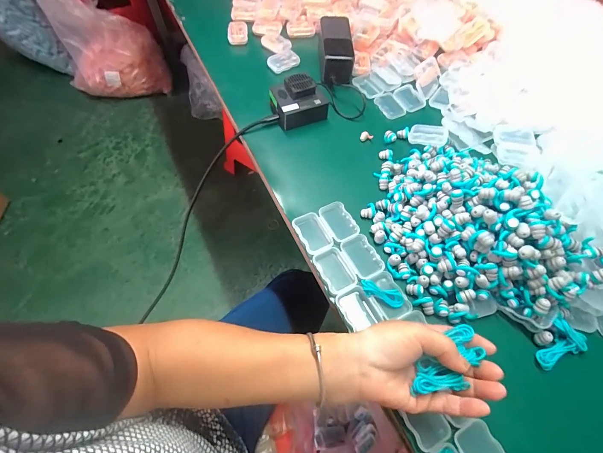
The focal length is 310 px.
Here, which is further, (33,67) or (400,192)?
(33,67)

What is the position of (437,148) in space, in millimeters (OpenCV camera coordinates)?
(206, -118, 466)

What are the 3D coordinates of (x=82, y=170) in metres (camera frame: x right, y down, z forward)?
(-0.990, -0.254, 1.392)

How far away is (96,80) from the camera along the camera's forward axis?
1.517 m

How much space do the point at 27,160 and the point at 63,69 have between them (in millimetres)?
567

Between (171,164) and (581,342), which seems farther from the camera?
(171,164)

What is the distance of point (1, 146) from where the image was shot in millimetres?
1571

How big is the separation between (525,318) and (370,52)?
50.0 cm

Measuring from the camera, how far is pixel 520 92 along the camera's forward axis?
0.520 metres

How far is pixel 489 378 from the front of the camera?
256 mm

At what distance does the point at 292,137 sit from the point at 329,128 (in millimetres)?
61

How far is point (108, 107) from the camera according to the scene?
1.595 metres

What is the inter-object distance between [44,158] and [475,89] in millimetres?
1859

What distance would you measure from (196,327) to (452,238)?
294 mm

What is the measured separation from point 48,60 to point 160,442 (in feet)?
7.319

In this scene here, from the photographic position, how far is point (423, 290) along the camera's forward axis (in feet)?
1.210

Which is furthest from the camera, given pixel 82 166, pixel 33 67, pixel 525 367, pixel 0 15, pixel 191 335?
pixel 33 67

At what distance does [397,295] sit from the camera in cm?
35.5

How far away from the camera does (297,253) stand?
1.145m

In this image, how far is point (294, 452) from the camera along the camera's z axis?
497 millimetres

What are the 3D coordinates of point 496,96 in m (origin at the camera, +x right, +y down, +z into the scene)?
(0.323, -0.214, 0.508)

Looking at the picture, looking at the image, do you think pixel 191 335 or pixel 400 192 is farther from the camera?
pixel 400 192

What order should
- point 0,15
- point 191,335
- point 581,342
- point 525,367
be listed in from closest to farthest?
point 191,335, point 581,342, point 525,367, point 0,15
